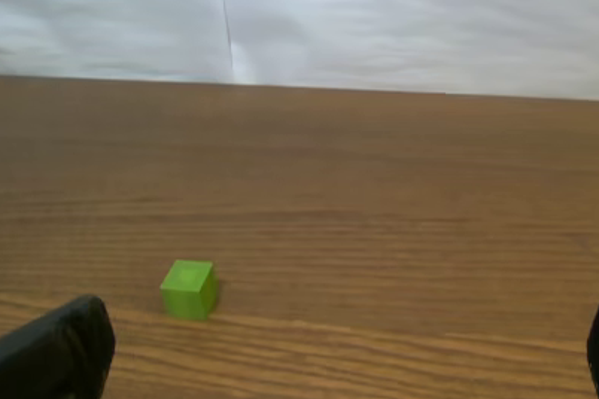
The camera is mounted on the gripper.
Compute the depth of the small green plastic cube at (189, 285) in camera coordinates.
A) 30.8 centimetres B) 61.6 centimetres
A
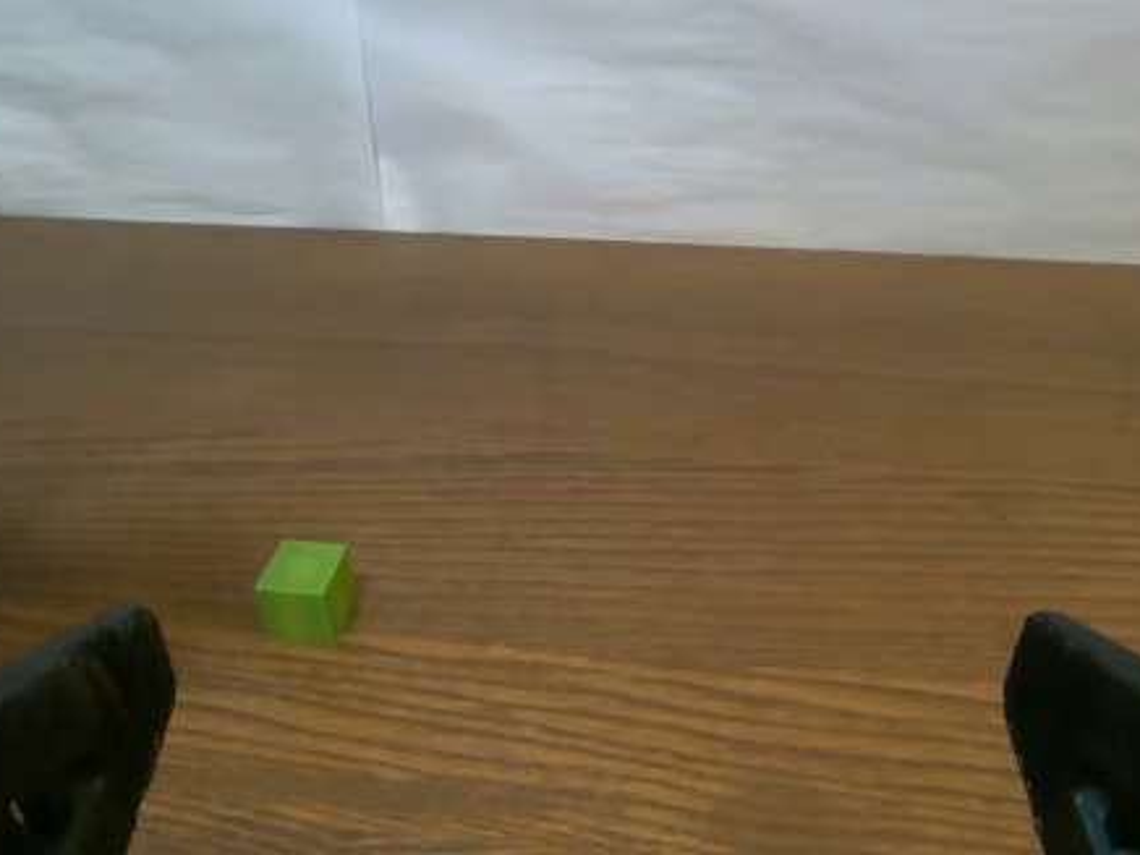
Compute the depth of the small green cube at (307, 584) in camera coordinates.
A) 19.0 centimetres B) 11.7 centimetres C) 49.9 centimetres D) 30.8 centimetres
D
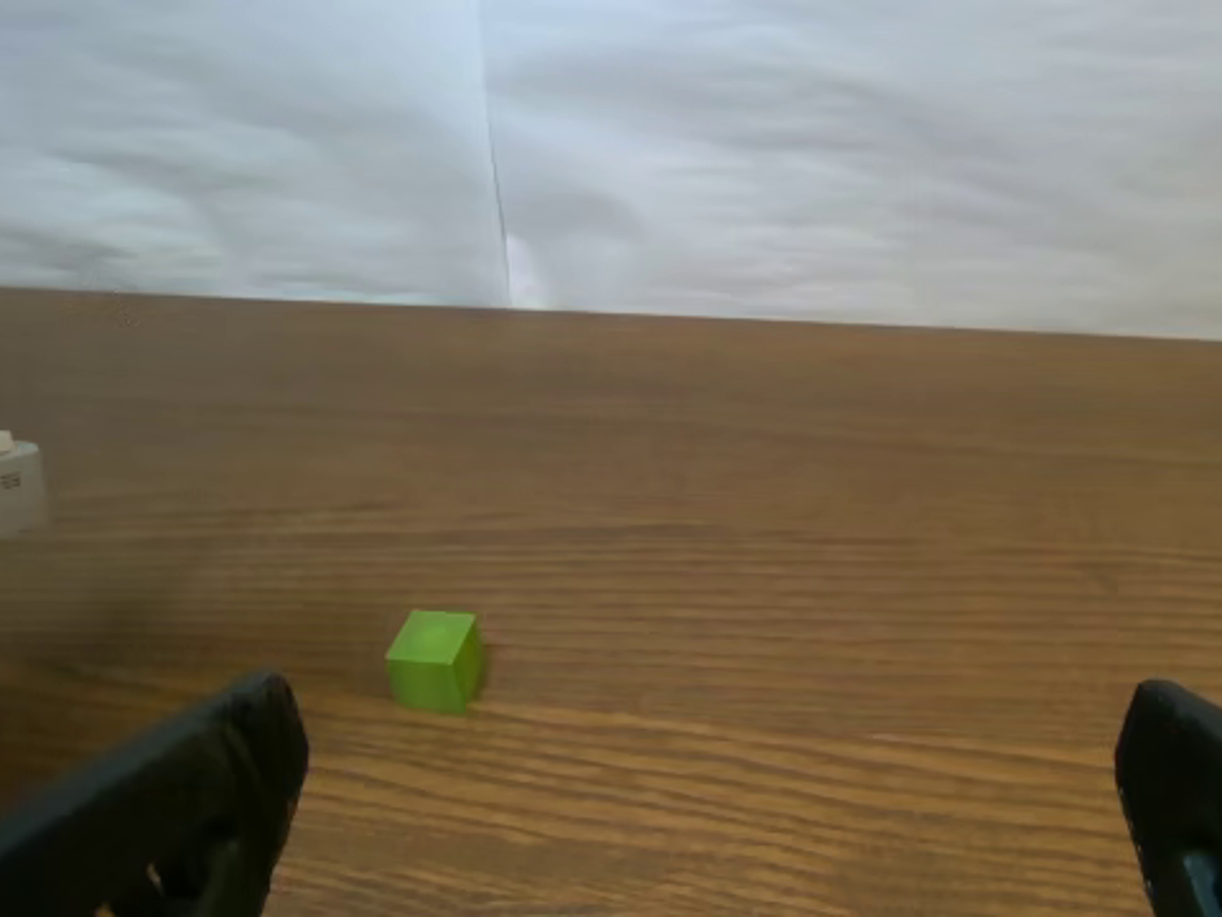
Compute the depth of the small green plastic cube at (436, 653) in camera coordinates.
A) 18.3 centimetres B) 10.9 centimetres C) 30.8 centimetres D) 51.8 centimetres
C
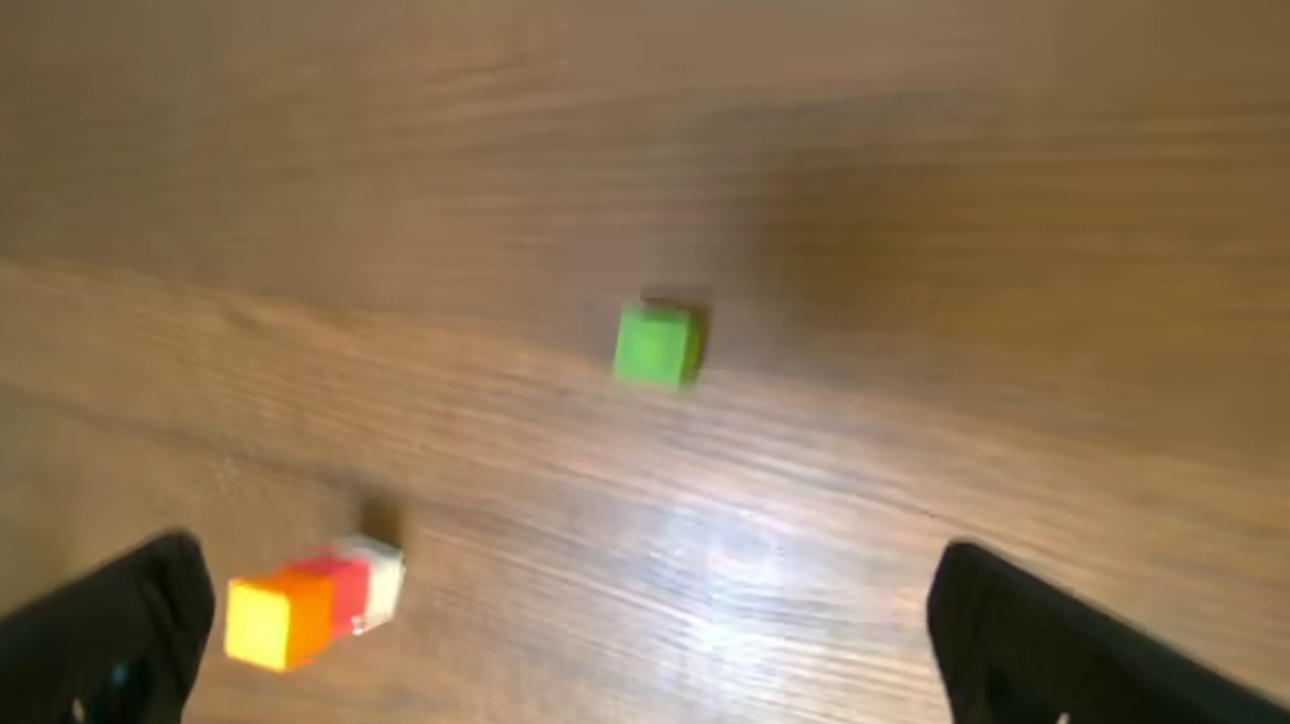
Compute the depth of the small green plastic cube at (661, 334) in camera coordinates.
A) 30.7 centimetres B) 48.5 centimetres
A
